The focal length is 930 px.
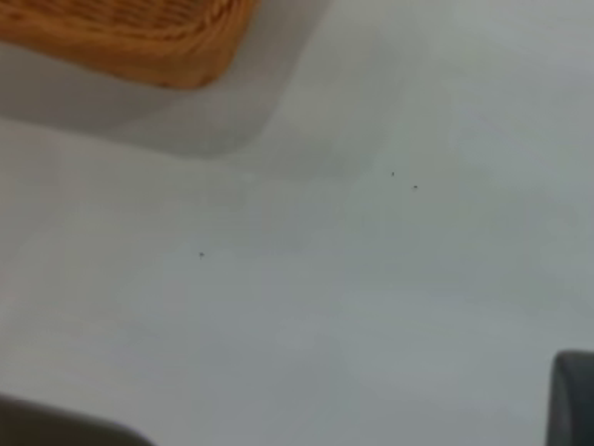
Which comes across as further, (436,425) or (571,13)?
(571,13)

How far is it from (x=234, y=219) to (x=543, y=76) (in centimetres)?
18.1

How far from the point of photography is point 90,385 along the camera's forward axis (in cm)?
43.6

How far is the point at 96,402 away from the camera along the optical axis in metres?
0.432

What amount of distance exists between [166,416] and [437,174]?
175 millimetres

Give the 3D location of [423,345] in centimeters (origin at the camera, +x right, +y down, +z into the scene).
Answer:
(5.9, 5.7, 43.4)

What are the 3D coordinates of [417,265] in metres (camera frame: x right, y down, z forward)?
(0.058, 0.021, 0.451)

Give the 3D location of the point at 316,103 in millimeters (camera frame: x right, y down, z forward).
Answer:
(10, -63, 490)

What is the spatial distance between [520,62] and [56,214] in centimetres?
25.4

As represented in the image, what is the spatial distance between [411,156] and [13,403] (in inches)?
8.75

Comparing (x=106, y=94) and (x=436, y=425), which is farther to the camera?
(x=106, y=94)

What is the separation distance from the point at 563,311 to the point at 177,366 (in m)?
0.182

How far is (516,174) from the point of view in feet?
1.535

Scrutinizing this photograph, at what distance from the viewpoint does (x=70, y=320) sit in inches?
17.67

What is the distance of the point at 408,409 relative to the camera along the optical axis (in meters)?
0.423

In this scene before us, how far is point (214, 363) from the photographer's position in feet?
1.432

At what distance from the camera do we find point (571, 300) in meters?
0.439

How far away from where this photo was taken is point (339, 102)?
1.608ft

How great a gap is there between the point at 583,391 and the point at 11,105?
17.23 inches

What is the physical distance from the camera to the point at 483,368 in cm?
42.8
